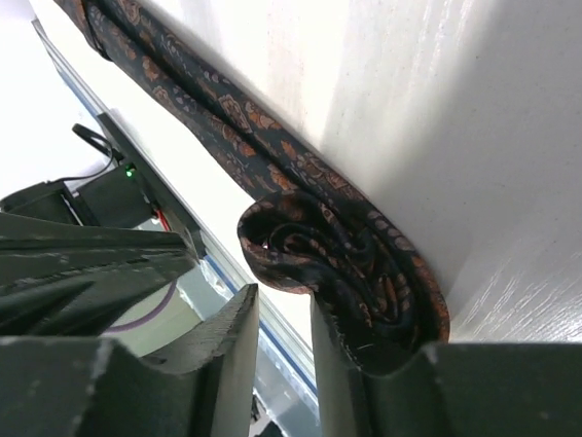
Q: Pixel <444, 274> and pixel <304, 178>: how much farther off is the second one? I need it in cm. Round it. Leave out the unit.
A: 2
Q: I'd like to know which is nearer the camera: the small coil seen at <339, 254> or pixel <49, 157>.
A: small coil seen at <339, 254>
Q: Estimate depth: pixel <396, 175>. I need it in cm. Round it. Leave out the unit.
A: 11
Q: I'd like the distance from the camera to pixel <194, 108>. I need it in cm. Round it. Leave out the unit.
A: 17
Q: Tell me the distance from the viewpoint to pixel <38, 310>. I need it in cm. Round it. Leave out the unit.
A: 12
